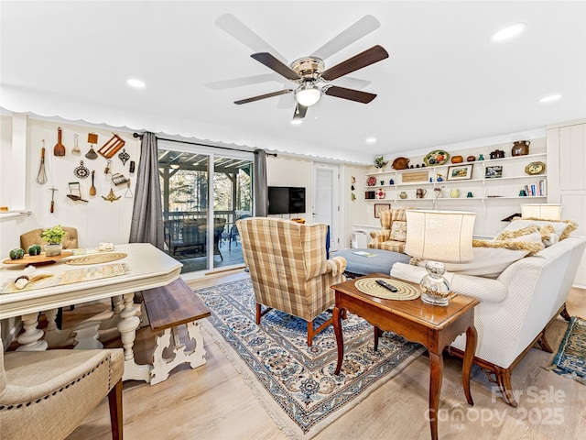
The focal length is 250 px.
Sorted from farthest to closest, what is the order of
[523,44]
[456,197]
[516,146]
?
[456,197] > [516,146] > [523,44]

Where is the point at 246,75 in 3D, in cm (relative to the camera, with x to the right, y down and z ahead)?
(-42, -132, 227)

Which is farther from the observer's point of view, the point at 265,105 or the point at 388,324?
the point at 265,105

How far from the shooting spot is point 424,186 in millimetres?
5434

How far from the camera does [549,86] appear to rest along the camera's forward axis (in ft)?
8.30

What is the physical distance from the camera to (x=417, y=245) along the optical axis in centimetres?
143

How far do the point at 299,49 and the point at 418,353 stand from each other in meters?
2.57

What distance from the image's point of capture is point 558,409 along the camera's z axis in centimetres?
147

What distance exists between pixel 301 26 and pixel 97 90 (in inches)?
91.4

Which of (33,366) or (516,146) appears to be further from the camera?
(516,146)

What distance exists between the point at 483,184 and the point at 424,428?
15.3 feet

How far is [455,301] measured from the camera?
1.42m

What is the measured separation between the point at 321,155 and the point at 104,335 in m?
4.41

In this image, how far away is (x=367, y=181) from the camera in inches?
253

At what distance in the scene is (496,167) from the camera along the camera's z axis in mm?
4426

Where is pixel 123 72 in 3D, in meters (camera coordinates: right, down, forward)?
(-1.54, -1.33, 2.25)

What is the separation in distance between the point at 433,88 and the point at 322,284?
2.32 metres

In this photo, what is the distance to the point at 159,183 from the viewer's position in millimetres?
3598

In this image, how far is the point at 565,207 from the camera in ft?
11.8

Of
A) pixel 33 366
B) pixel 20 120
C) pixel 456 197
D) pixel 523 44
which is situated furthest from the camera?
pixel 456 197

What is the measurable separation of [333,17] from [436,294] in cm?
179

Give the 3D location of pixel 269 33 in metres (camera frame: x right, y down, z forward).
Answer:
(-0.16, -1.29, 1.71)

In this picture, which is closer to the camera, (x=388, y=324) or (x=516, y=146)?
(x=388, y=324)
